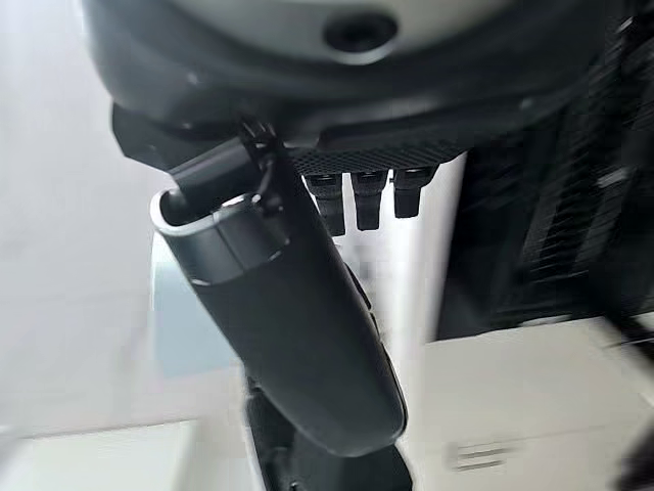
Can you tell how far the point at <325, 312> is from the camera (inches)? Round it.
Close to 3 in.

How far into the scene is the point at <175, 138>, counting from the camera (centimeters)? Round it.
Close to 5 cm.

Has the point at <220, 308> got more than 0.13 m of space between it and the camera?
No

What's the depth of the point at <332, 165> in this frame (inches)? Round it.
It's about 3 in away.

